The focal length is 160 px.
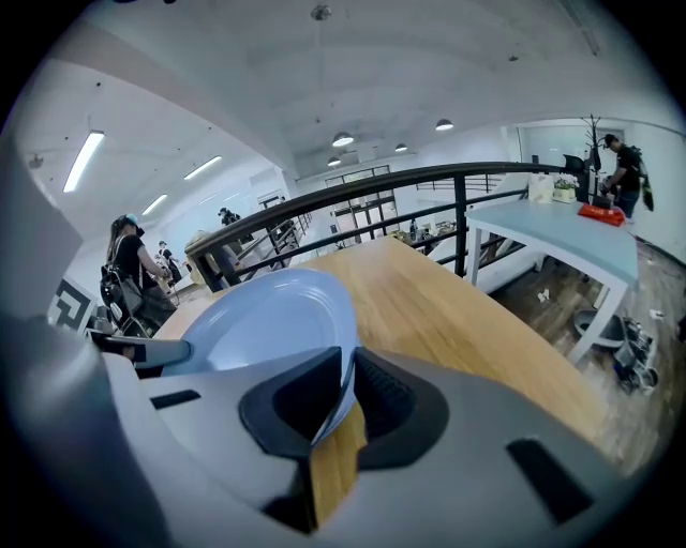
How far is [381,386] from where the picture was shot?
0.073 metres

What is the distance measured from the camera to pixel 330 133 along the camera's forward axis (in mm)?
4168

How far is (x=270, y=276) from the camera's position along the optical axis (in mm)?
206

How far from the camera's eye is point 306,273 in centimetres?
19.0

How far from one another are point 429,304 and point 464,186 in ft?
2.786

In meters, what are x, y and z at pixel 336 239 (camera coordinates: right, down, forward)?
(-0.065, -0.152, 0.786)

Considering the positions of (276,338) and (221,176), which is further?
(221,176)

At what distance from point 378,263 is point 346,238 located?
0.351m

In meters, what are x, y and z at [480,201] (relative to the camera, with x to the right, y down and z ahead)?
(0.827, -0.429, 0.802)

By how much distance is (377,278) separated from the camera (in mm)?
413

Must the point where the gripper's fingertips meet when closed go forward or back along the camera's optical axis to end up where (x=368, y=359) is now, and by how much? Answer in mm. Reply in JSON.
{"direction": "back", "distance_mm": 22}

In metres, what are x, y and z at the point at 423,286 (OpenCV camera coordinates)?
(0.166, 0.037, 0.337)

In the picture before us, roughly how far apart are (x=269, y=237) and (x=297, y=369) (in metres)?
2.108

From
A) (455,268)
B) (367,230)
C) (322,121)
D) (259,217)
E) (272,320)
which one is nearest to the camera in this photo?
(272,320)

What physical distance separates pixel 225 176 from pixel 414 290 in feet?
18.801

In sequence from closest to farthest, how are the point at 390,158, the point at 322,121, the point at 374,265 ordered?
the point at 374,265 → the point at 322,121 → the point at 390,158

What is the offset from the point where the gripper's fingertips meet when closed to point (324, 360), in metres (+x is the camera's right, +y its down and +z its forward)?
(-0.007, -0.003, -0.024)

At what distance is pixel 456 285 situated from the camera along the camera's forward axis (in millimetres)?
308

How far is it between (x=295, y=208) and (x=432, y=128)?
6.090 metres

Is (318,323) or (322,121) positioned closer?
(318,323)

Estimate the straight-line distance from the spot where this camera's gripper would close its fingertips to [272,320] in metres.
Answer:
0.112

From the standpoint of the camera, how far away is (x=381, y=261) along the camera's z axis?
492mm

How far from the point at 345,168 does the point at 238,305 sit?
6.642 meters

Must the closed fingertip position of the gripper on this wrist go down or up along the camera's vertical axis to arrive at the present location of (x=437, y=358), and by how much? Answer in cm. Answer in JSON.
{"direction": "down", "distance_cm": 7.1}

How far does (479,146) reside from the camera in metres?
3.129

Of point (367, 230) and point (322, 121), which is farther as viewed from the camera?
point (322, 121)

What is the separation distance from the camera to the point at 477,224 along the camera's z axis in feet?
2.148
